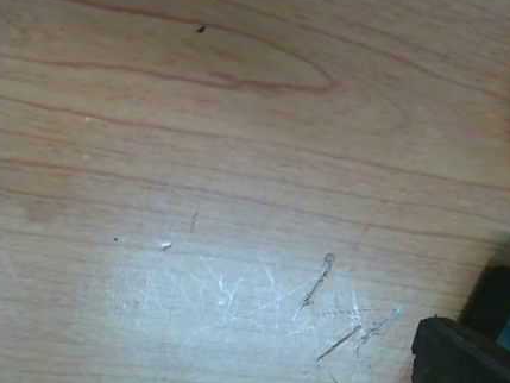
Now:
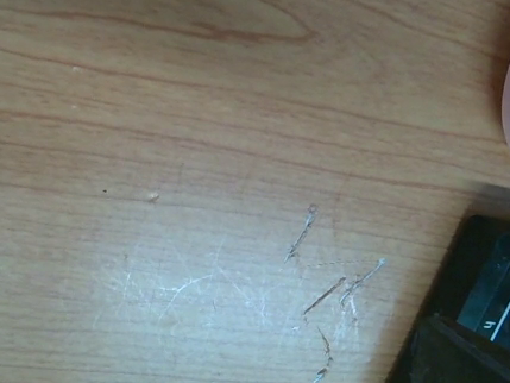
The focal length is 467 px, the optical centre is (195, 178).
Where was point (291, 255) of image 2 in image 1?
[306, 303]
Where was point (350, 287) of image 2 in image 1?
[365, 334]
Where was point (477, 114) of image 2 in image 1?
[504, 164]
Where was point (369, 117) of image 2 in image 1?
[391, 167]
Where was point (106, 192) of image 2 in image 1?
[117, 240]
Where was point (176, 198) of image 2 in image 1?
[189, 246]
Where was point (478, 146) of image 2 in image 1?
[504, 197]
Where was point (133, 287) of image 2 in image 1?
[143, 333]
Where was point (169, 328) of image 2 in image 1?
[178, 373]
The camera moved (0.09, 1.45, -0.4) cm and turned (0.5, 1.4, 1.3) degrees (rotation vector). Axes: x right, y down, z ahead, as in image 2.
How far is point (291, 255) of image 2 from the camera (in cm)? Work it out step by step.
Match in image 1: (306, 303)
Lens distortion: small
Without the rotation = (306, 303) rotated by (-0.5, -1.4, -1.3) degrees = (297, 304)
Shift in y = 304 - 255 = 49 px
Pixels from centre = 304 - 178 = 126 px
Depth = (focal length · move down - pixels from centre · move ahead) / shift = (467 · 1.45 - 126 · (-0.4)) / 49 = (677.15 - (-50.4)) / 49 = 727.55 / 49 = 14.8 cm
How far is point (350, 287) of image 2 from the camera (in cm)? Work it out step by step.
Match in image 1: (365, 334)
Lens distortion: small
Without the rotation = (365, 334) rotated by (-0.5, -1.4, -1.3) degrees = (356, 333)
Shift in y = 333 - 287 = 46 px
Pixels from centre = 333 - 178 = 155 px
Depth = (focal length · move down - pixels from centre · move ahead) / shift = (467 · 1.45 - 155 · (-0.4)) / 46 = (677.15 - (-62)) / 46 = 739.15 / 46 = 16.1 cm
